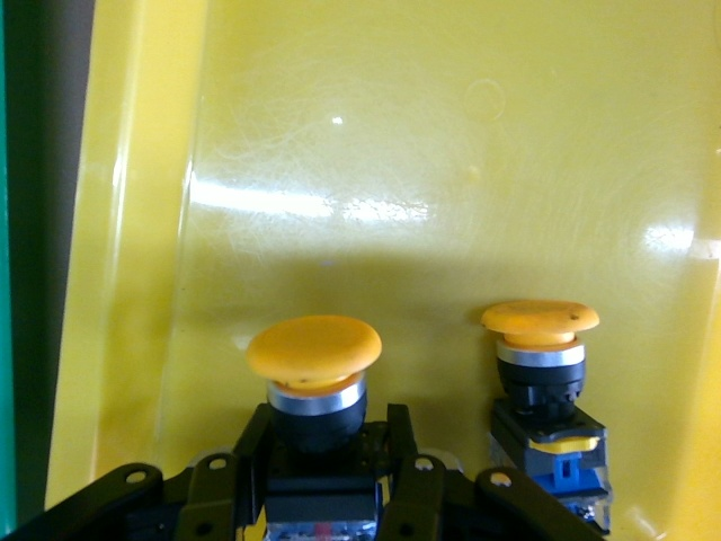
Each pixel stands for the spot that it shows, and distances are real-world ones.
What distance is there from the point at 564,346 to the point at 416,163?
8.5cm

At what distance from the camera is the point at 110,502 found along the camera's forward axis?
100 mm

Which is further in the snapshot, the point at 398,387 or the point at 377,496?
the point at 398,387

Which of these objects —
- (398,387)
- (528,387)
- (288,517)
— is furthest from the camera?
(398,387)

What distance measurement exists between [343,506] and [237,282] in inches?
3.42

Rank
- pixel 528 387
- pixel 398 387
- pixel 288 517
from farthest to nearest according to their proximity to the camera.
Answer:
pixel 398 387 → pixel 528 387 → pixel 288 517

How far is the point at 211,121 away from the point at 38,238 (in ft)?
0.245

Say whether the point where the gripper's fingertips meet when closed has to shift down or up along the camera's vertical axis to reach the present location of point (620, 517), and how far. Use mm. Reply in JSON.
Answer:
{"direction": "down", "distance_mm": 43}

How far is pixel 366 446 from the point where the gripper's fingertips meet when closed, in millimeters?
33

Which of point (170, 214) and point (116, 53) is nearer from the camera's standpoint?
point (116, 53)

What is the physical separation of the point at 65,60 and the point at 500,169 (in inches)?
6.57

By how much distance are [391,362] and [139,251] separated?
100mm

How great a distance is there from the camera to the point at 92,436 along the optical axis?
0.470ft

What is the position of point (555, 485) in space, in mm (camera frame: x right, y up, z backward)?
(65, -72, -146)

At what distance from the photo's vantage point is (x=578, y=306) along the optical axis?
15.7cm

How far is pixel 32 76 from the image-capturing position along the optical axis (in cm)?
15.1

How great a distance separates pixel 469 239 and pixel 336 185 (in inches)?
2.18

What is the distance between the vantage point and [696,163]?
0.172 metres

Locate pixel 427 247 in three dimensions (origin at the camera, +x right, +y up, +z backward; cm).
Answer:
(2.5, 1.0, -16.9)

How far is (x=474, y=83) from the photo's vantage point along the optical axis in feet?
0.544

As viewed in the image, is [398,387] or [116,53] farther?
[398,387]

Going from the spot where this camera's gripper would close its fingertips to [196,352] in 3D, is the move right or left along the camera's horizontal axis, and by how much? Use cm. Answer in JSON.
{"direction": "left", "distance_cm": 5.3}

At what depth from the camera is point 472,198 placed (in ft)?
0.554

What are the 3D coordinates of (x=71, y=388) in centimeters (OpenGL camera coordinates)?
(-9.5, -3.8, -14.0)

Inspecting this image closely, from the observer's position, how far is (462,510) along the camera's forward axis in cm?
10.5

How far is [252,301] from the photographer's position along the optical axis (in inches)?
6.56

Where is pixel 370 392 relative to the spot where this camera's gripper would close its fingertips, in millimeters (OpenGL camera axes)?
(13, 12, -8)
